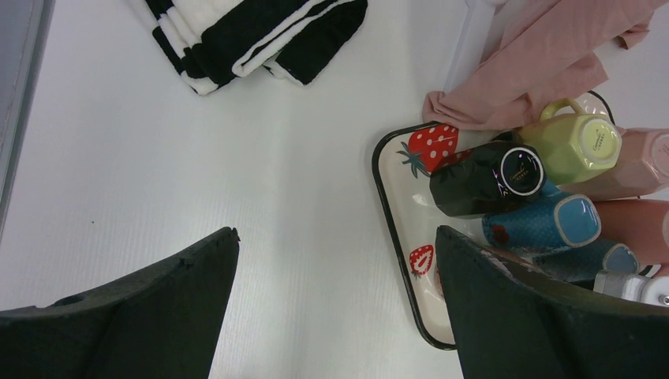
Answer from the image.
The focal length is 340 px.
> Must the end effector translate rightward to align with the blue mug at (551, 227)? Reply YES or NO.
YES
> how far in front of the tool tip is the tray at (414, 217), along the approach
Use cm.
15.7 centimetres
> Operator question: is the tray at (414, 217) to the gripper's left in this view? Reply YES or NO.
NO
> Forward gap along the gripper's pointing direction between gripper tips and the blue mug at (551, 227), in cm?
10.3 centimetres
